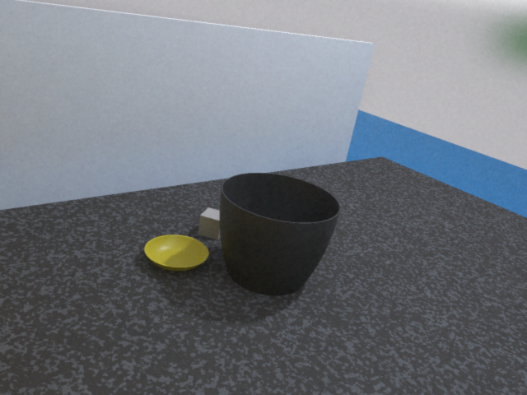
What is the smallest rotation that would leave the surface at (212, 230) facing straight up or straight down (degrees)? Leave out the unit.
90
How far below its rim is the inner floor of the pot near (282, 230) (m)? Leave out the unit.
0.134
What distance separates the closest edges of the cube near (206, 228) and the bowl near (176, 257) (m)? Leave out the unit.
0.055
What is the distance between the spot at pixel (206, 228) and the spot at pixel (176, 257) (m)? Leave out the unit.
0.101
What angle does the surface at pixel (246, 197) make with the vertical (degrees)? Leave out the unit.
7
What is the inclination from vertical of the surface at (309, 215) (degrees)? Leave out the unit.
8
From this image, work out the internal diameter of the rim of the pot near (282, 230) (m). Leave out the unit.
0.182
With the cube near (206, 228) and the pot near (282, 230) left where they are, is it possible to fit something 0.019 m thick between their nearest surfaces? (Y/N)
Y
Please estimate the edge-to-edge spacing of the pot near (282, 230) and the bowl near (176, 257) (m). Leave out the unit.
0.023
